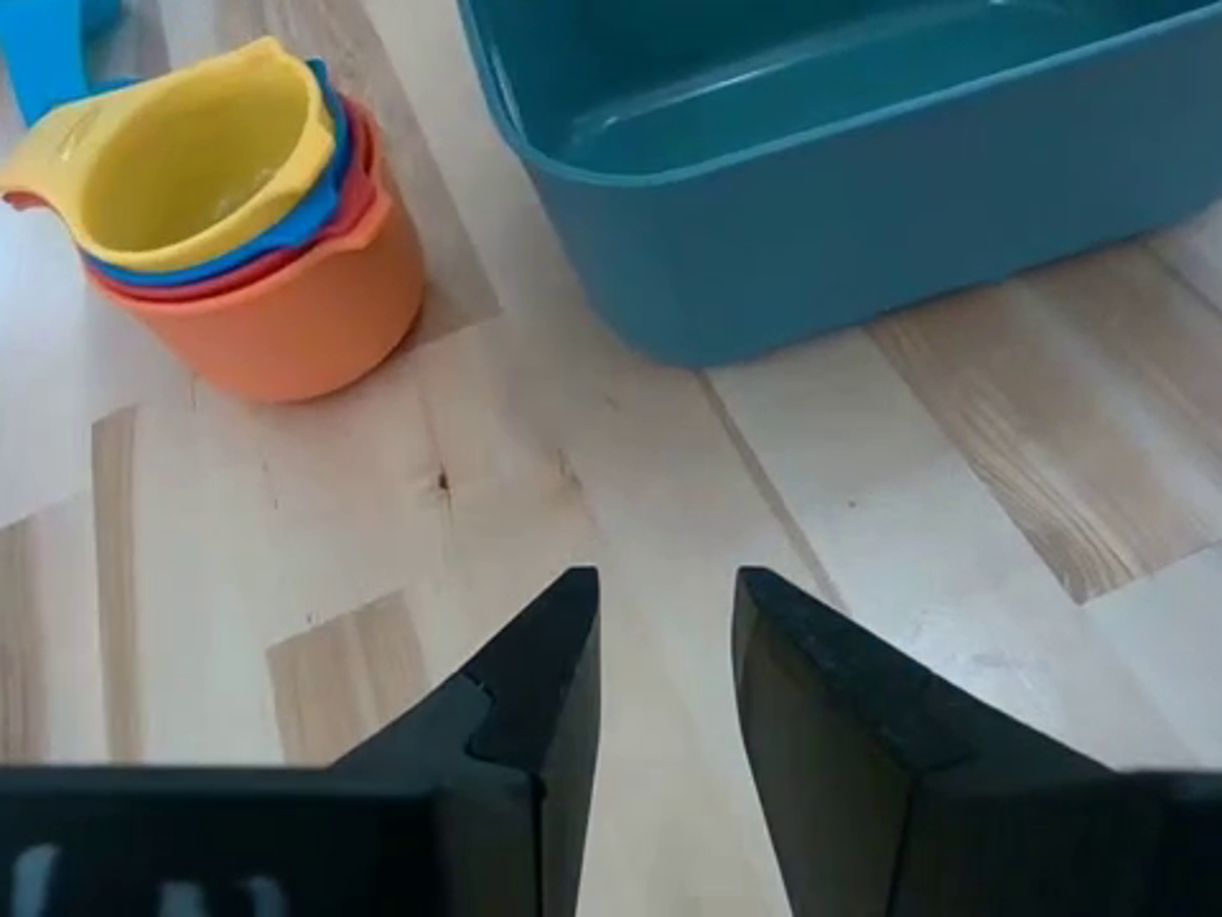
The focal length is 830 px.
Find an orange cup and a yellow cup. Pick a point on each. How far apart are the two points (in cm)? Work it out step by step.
Orange cup: pixel (288, 334), depth: about 21.1 cm
Yellow cup: pixel (169, 164), depth: about 22.6 cm
Offset in the image plane: about 6.3 cm
Depth offset = 22.6 - 21.1 = 1.5 cm
Total distance = sqrt(offset in the image plane^2 + depth offset^2) = sqrt(6.3^2 + 1.5^2) = 6.5 cm
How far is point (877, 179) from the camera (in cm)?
16.4
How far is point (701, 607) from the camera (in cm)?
19.1
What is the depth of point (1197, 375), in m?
0.199
